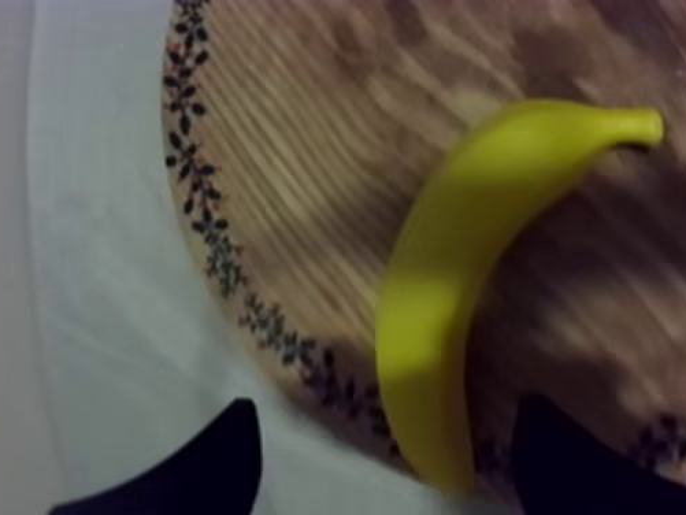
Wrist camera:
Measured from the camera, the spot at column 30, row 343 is 13.8 inches away.
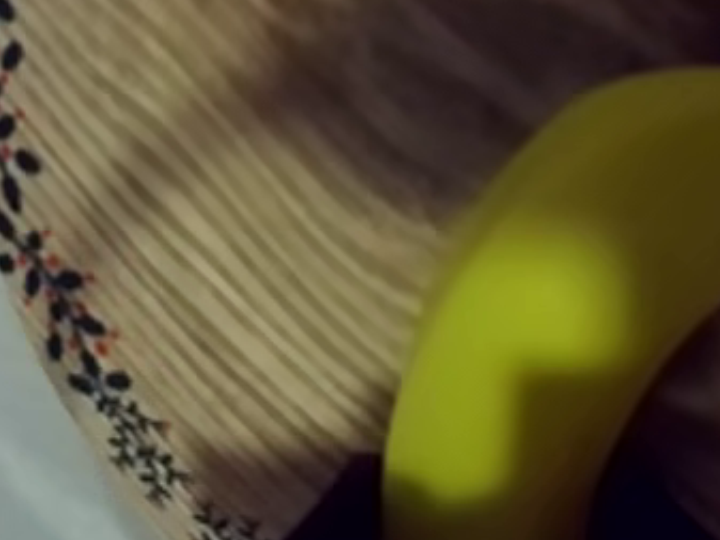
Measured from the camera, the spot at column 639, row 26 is 4.4 inches away.
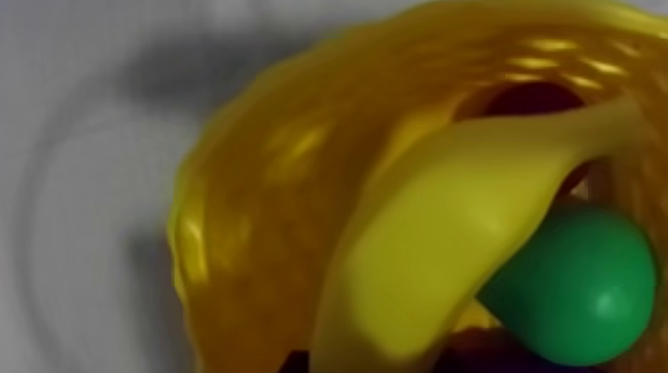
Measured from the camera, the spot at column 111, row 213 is 11.6 inches away.
